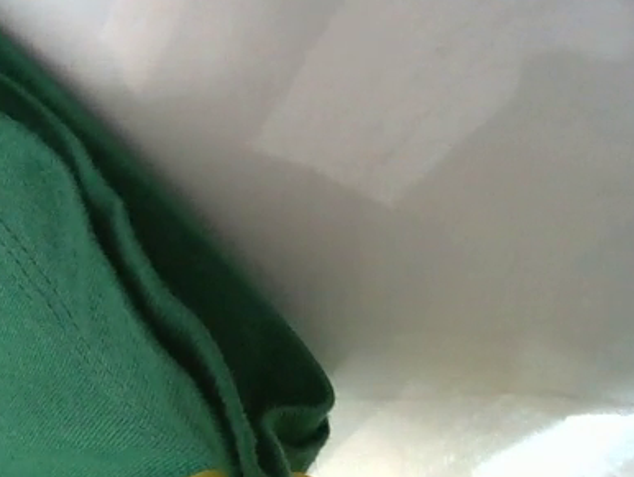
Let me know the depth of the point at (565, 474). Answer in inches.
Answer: About 3.8 inches.
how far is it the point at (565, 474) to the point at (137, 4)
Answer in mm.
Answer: About 93 millimeters.
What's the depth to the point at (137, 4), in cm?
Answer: About 9.5 centimeters.
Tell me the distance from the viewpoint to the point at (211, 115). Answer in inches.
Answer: About 3.8 inches.
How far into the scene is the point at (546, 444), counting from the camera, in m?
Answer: About 0.095 meters.
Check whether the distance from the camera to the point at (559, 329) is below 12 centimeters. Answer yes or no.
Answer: Yes.
